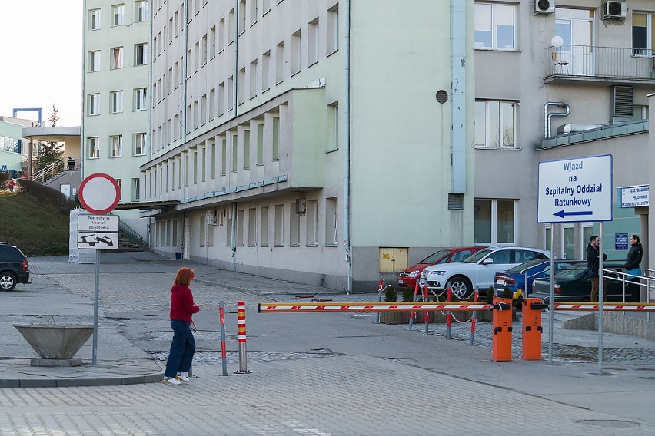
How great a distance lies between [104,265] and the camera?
5072 centimetres

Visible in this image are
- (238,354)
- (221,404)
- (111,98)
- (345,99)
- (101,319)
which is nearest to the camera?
(221,404)

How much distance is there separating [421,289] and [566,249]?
7.71 meters

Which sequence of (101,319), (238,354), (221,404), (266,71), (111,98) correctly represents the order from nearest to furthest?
(221,404)
(238,354)
(101,319)
(266,71)
(111,98)

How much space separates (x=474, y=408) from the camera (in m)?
10.8

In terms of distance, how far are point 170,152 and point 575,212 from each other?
155ft

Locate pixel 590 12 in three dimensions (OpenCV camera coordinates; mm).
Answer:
(9247, -7222, 35219)

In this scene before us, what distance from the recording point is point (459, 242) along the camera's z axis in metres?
32.8

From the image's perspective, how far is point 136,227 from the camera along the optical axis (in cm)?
7769

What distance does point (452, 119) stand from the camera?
32.8 metres

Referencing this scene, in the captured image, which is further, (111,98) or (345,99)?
(111,98)

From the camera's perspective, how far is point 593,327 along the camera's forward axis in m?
21.2

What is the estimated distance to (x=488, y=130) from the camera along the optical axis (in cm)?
3381

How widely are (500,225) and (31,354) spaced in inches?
836

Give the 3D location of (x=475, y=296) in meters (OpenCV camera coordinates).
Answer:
(3.11, 1.66, 21.09)

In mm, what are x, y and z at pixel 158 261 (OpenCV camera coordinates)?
(-9607, 2473, 57094)

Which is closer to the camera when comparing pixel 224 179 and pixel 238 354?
pixel 238 354

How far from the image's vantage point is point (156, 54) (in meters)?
72.3

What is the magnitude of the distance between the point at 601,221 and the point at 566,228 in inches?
751

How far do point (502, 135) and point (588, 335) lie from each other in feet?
49.6

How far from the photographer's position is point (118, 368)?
547 inches

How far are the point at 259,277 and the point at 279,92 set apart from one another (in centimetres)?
758

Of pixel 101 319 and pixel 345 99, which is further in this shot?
pixel 345 99
